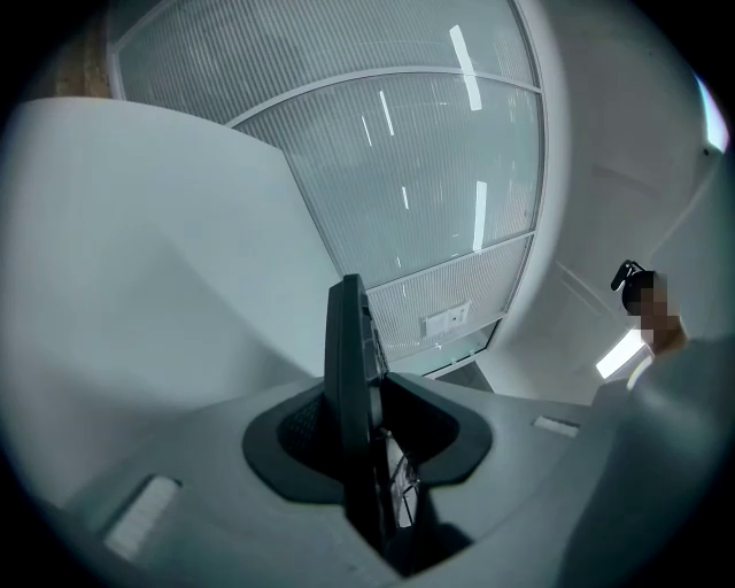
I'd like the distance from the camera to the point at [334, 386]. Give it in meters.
That's 0.08 meters.
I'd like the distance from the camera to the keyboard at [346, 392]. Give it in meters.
That's 0.08 meters.
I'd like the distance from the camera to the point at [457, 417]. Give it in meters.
That's 0.05 meters.
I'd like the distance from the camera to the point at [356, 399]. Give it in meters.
That's 0.07 meters.
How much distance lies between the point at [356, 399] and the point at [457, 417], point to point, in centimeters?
Approximately 4 centimeters.
